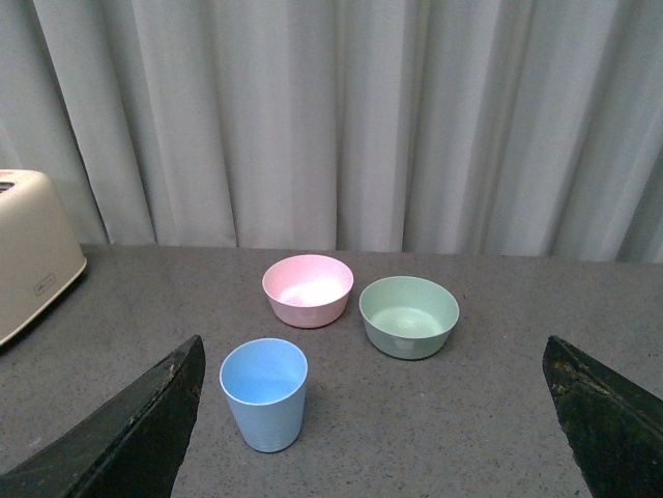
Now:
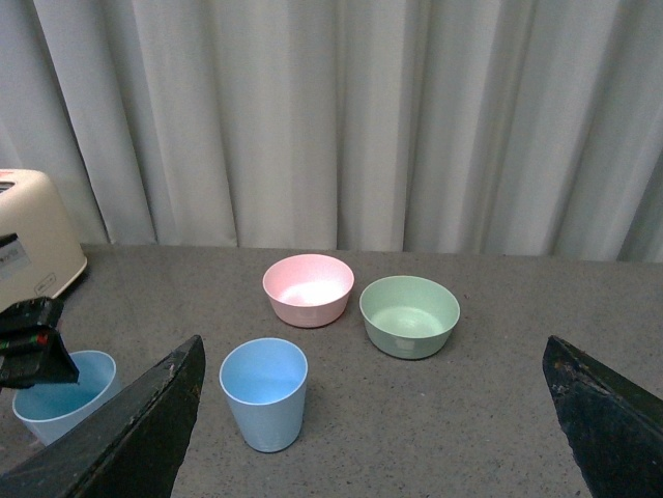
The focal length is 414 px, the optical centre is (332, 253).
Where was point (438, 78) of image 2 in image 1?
[437, 79]
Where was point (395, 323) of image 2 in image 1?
[394, 323]
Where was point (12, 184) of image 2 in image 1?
[12, 184]
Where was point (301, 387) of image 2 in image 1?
[301, 387]
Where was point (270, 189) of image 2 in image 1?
[270, 189]
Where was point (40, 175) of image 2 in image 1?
[40, 176]
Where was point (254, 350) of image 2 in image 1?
[254, 350]
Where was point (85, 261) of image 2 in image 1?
[84, 262]
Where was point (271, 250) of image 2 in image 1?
[271, 251]
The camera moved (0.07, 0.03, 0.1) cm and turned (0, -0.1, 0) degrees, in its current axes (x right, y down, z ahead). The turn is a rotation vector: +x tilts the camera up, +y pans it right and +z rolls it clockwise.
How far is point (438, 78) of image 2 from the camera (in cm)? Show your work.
In image 1: (437, 79)
Lens distortion: small
Corrected for the turn = (437, 79) rotated by (0, 0.1, 0) degrees = (438, 79)
Shift in y = 79 - 78 = 1 px, too small to triangulate
Depth ~ 59.2 cm
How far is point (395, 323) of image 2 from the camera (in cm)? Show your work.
In image 1: (394, 323)
Lens distortion: small
Corrected for the turn = (394, 323) rotated by (0, 0.1, 0) degrees = (395, 323)
Shift in x = 395 - 395 = 0 px, too small to triangulate
Depth ~ 53.3 cm
